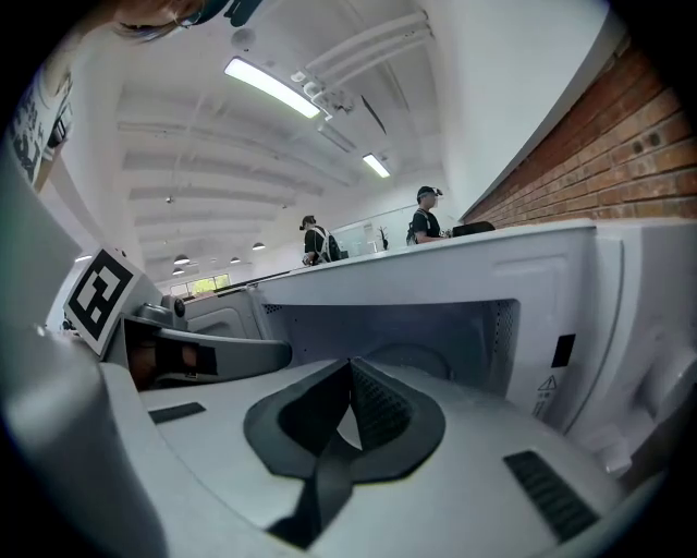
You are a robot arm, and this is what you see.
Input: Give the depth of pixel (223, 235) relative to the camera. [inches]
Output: 185.8 in
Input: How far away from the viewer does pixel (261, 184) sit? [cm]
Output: 359.4 cm
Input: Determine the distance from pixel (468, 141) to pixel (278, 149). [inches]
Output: 123.1 in
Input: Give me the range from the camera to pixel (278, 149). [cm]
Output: 254.3 cm
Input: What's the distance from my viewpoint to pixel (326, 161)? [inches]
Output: 134.2 in
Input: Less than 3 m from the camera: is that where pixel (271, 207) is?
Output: no
